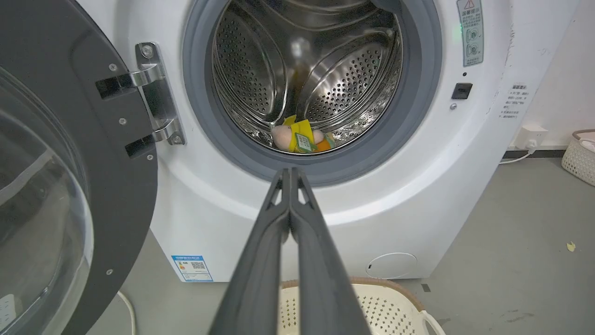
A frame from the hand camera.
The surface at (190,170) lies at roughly 376 millimeters from the camera.
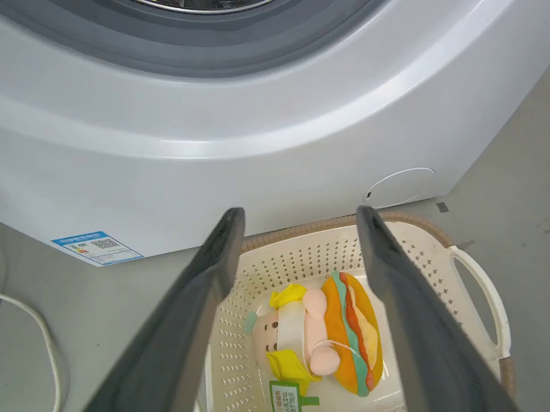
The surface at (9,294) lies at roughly 517 millimeters from the camera.
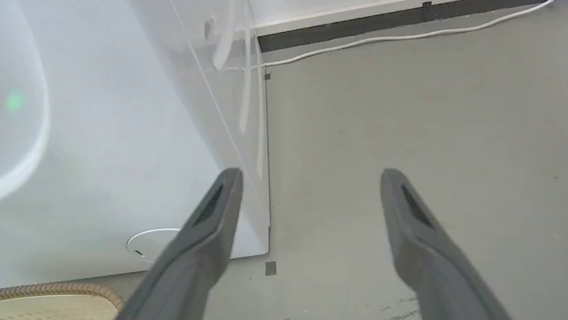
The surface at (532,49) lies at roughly 675 millimeters from the camera.
